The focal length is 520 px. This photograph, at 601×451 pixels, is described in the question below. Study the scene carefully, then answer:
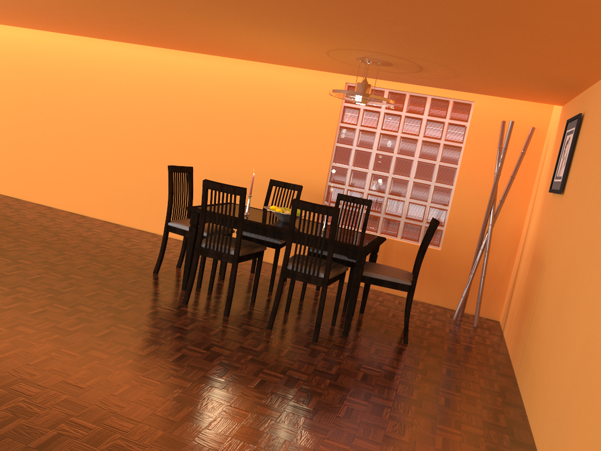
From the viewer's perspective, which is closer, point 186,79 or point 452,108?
point 452,108

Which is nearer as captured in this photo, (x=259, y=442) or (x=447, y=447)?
(x=259, y=442)

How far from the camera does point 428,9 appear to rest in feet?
6.74

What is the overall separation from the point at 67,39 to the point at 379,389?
4.70 meters

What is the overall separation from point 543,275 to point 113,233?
3.65 meters

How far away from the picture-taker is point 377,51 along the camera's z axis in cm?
302

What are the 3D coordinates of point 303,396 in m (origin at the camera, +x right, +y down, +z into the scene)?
(0.01, 0.77, 2.35)

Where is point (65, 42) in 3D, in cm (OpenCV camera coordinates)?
(-239, -186, 529)

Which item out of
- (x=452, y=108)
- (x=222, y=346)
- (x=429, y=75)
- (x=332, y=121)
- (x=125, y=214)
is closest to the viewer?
(x=222, y=346)

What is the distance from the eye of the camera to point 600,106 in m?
2.56

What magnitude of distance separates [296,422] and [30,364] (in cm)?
114

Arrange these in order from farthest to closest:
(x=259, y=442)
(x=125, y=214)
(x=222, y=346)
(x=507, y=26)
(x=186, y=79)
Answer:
(x=125, y=214), (x=186, y=79), (x=222, y=346), (x=507, y=26), (x=259, y=442)

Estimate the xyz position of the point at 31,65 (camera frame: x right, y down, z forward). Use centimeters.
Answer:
(-281, -167, 543)

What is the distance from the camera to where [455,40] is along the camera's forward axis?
2451mm

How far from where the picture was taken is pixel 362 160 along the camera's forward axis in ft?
14.9

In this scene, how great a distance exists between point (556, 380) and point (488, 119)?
253 centimetres

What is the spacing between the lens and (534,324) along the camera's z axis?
2.92 meters

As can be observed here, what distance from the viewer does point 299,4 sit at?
234 cm

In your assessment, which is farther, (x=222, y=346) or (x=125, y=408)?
(x=222, y=346)

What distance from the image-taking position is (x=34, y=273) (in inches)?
131

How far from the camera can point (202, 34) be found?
351 centimetres

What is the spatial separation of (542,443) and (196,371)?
1.54 metres

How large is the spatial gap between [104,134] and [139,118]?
438 millimetres
